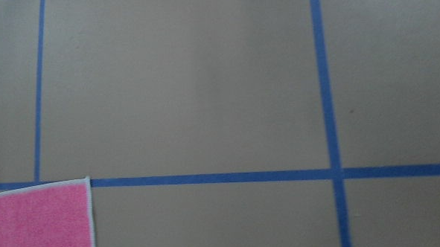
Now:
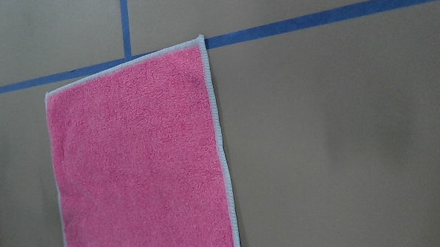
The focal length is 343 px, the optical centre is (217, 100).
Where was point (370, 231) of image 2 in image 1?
out of view
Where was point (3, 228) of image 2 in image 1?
out of view
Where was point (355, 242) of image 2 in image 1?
out of view
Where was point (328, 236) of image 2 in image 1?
out of view
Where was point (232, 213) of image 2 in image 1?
out of view
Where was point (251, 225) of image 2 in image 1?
out of view
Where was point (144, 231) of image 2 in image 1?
out of view
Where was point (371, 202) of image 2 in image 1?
out of view
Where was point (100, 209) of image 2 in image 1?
out of view
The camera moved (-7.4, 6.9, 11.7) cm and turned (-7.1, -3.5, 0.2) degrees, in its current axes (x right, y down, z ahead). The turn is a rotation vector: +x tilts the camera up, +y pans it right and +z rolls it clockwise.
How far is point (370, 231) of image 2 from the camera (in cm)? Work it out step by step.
Same point in image 1: out of view, so can't triangulate
Depth ≈ 24.1 cm
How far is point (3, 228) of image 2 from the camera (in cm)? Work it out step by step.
Same point in image 1: out of view, so can't triangulate
Depth ≈ 49.0 cm
